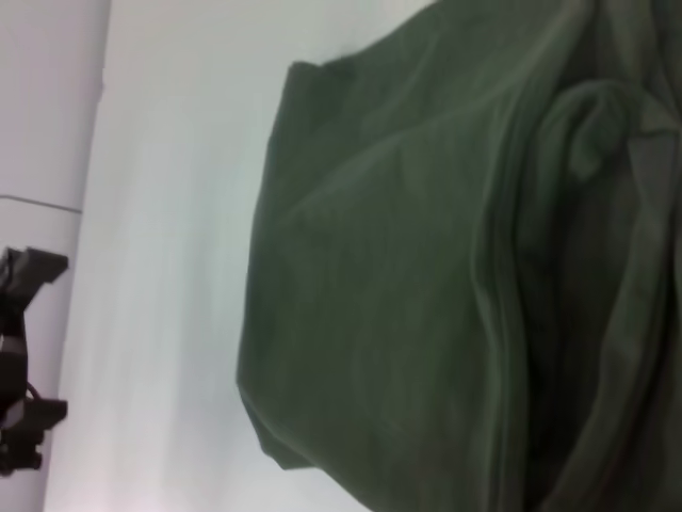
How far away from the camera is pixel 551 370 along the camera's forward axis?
251mm

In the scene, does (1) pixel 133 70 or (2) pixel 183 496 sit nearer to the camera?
(2) pixel 183 496

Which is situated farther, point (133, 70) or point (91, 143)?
point (91, 143)

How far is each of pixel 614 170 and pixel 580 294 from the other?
4.9cm

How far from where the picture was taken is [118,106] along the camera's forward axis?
30.85 inches

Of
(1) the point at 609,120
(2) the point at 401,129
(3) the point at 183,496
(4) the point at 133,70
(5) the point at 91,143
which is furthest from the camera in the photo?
(5) the point at 91,143

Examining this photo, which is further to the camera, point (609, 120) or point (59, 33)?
point (59, 33)

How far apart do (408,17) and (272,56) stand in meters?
0.16

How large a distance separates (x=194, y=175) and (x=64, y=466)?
0.40 meters

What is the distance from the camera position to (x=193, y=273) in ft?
1.79

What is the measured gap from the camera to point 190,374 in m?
0.52

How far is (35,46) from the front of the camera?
0.83m

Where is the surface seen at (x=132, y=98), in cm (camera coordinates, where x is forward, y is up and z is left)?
(74.6, 18.3, 24.6)

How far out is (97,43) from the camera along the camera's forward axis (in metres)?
0.88

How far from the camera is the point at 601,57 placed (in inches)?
10.01

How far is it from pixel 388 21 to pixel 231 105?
0.20 meters

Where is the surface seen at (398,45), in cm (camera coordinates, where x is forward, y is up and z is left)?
(36.6, 12.0, -2.9)

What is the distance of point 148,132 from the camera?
69.0 centimetres

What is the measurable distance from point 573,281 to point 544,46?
10.0 centimetres

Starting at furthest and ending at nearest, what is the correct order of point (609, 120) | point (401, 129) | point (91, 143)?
1. point (91, 143)
2. point (401, 129)
3. point (609, 120)

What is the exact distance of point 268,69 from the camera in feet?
1.62

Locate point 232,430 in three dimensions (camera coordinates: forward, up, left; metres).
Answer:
(0.455, -0.121, 0.080)

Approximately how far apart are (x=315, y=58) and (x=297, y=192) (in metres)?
0.10
